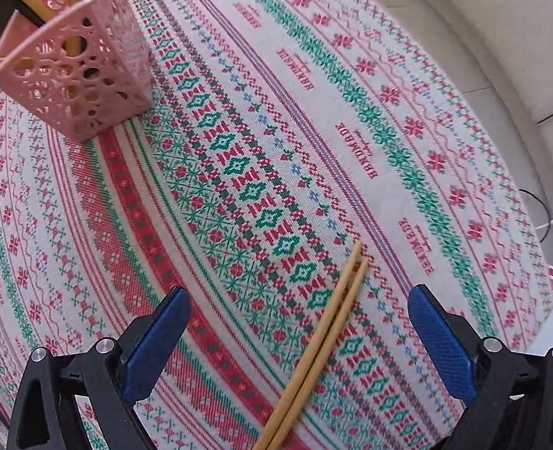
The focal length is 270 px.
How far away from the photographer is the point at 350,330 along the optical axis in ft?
0.52

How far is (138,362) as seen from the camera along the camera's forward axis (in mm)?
68

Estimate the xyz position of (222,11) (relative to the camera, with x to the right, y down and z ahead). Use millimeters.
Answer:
(-53, -188, 186)

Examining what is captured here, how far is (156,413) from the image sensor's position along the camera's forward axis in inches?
5.77

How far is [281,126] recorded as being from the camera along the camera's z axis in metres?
0.17

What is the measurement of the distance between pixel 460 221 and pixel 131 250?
23.0cm

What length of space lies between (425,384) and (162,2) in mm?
406

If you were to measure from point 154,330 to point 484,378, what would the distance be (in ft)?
0.34

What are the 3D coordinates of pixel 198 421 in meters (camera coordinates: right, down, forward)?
(-0.057, 0.135, 0.147)

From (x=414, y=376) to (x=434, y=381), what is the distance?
0.84 inches

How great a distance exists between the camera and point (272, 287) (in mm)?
160

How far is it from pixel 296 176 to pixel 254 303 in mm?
82

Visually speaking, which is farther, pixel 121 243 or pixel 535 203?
pixel 535 203

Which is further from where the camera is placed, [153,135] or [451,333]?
[153,135]

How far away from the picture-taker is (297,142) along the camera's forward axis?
6.77 inches

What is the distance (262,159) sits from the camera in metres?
0.17

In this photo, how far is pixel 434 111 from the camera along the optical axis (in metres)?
0.18

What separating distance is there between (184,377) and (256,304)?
72 millimetres

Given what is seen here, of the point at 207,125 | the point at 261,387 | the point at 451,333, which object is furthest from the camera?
the point at 207,125

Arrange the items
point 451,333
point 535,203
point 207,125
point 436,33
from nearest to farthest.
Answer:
point 451,333 < point 207,125 < point 535,203 < point 436,33

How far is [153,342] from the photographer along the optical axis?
7.9cm

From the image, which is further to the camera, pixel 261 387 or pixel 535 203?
pixel 535 203

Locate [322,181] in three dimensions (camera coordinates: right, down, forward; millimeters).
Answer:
(29, -27, 169)
